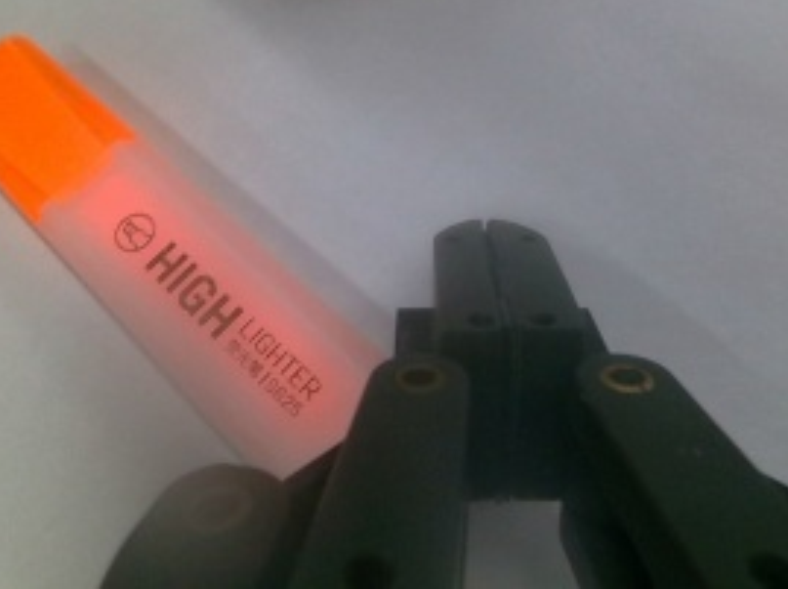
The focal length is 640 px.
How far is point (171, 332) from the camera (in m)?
0.101
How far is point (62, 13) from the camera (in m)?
0.144
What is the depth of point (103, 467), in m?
0.105
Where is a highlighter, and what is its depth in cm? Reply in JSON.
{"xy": [265, 361], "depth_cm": 9.6}
